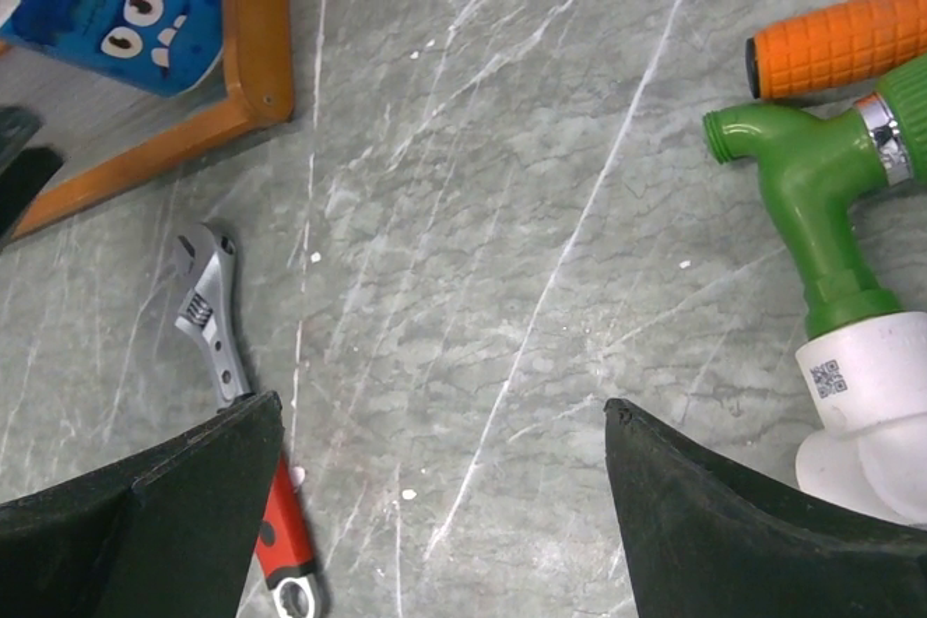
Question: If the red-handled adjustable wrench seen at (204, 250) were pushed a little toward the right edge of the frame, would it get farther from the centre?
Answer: no

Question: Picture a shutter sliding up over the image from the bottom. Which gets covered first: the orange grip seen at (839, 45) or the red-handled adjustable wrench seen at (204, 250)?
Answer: the red-handled adjustable wrench

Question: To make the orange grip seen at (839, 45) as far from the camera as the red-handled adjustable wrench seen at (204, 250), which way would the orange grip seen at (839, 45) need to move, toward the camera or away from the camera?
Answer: away from the camera

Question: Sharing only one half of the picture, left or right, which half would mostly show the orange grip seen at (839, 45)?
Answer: right

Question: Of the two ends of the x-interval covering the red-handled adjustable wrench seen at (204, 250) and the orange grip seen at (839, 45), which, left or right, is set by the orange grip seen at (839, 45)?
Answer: right

